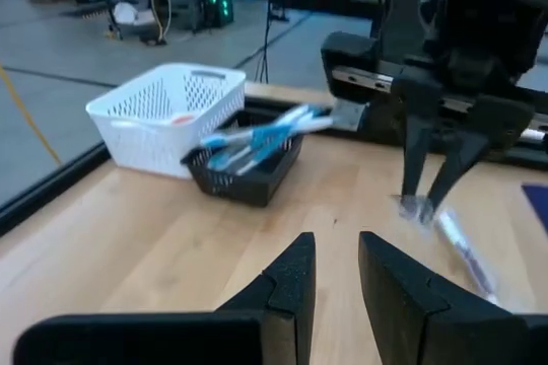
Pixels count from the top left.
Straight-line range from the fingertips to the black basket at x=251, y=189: two hundred seventy millimetres.
